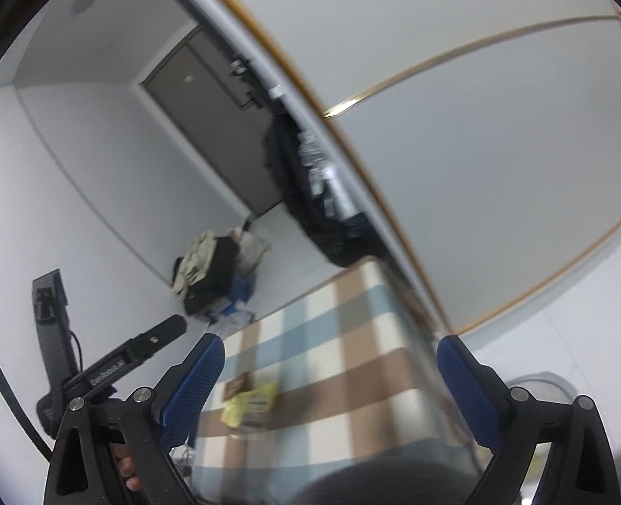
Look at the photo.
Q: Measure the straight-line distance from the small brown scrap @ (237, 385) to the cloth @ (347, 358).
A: Around 23.0 cm, point to point.
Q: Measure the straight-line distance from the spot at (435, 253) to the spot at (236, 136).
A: Around 243.7 cm, point to point.
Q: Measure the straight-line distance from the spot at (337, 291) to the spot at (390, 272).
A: Around 11.1 cm, point to point.
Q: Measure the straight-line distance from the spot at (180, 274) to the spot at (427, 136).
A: Around 148.8 cm, point to point.
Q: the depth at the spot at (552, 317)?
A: 49.1 cm or so.
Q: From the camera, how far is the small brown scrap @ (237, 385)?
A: Somewhere near 44.5 cm.
